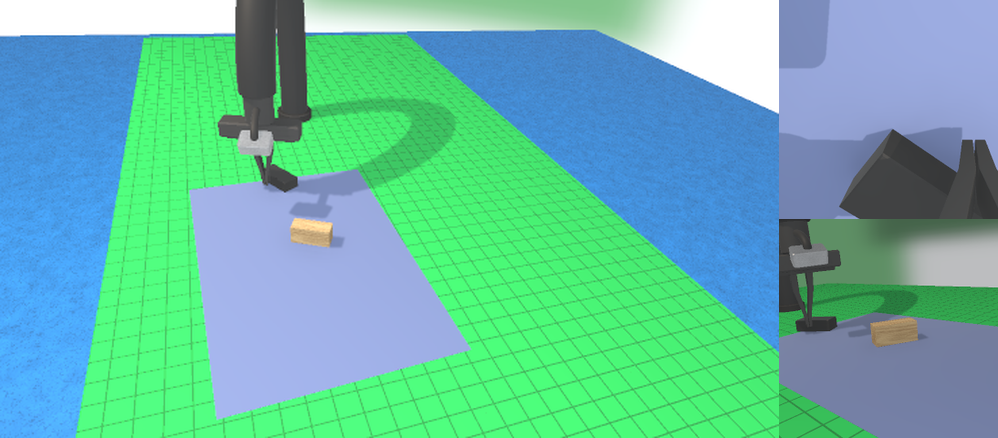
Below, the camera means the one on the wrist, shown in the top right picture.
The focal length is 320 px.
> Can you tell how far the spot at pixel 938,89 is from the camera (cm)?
Roughly 14.5 centimetres
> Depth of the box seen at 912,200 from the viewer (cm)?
Roughly 14.3 centimetres
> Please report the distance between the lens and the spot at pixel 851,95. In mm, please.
Roughly 155 millimetres
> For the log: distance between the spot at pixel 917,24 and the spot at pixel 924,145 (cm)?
Roughly 5.9 centimetres
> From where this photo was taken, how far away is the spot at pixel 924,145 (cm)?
Roughly 15.8 centimetres
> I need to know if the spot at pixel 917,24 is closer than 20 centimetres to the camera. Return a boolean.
True
